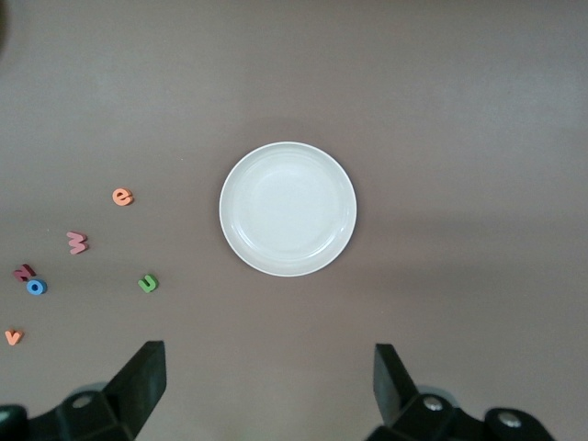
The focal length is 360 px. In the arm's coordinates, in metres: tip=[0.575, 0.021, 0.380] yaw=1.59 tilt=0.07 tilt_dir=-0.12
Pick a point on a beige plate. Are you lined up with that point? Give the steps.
Beige plate: pixel (288, 209)
Where the gripper would land: (289, 214)
Gap right in the image ~ -0.002 m
Gap up in the image ~ 0.007 m
Image right, in the arm's axes = (cos(yaw), sin(yaw)) = (cos(1.59), sin(1.59)) = (-0.019, 1.000)
Image up, in the arm's axes = (-sin(yaw), cos(yaw)) = (-1.000, -0.019)
Move = gap right * image right + gap up * image up = -0.002 * (-0.019, 1.000) + 0.007 * (-1.000, -0.019) = (-0.007, -0.002) m
New position = tip + move = (0.575, 0.021) + (-0.007, -0.002) = (0.568, 0.019) m
Distance to move = sqrt((-0.007)**2 + (-0.002)**2) = 0.007 m
Lined up (within 0.02 m)? 0.007 < 0.02, so yes
